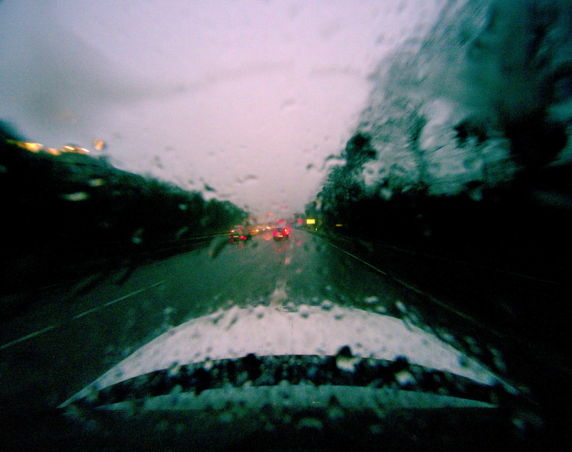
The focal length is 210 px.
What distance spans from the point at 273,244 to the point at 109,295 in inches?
677

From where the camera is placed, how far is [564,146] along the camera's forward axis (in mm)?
13433

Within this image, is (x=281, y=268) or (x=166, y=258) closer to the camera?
(x=281, y=268)

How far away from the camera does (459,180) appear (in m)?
12.6

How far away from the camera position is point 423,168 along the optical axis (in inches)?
675

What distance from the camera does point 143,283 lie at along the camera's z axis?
21.5ft

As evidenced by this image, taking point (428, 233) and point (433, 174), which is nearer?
point (433, 174)

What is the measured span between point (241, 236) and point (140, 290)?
1476 centimetres

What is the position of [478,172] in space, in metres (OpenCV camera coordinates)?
(10.81, -2.93, 12.28)

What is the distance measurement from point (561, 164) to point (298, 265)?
54.2ft

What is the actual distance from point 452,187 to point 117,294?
16736 millimetres

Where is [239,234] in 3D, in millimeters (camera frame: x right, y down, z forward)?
(-4810, 955, 20312)

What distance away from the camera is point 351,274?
22.9 feet

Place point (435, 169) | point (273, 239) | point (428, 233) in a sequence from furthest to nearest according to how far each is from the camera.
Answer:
1. point (273, 239)
2. point (428, 233)
3. point (435, 169)

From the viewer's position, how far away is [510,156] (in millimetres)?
12132

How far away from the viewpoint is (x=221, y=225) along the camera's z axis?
2011cm

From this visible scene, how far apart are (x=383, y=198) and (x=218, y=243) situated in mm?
24278

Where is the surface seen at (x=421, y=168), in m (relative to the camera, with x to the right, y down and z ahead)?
(10.59, -4.43, 17.18)

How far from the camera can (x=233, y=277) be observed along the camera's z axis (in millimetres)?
6646

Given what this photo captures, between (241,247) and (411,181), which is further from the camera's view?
(241,247)

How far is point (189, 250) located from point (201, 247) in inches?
93.1

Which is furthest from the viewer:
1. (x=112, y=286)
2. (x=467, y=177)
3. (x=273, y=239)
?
(x=273, y=239)

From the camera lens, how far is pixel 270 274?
701 cm
